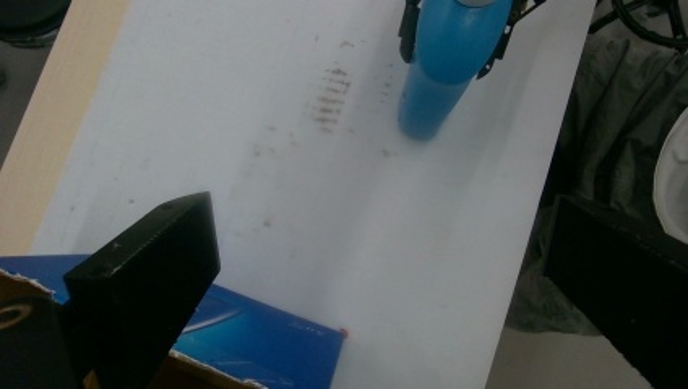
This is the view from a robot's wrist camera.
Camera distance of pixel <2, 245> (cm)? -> roughly 40.5 cm
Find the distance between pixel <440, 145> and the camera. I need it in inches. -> roughly 14.5 in
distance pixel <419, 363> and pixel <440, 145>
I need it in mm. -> roughly 222 mm
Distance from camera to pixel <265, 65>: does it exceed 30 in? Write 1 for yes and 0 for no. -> 0
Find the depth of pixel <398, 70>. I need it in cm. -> roughly 38.0 cm
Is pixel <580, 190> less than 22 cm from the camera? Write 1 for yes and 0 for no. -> 0
